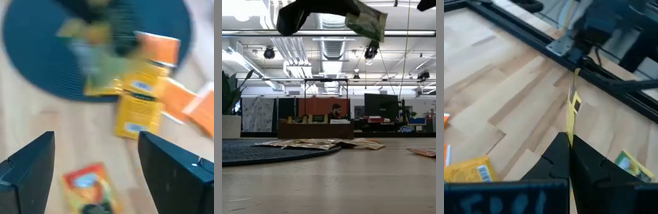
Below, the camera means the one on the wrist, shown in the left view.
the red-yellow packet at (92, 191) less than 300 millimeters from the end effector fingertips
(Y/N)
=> Y
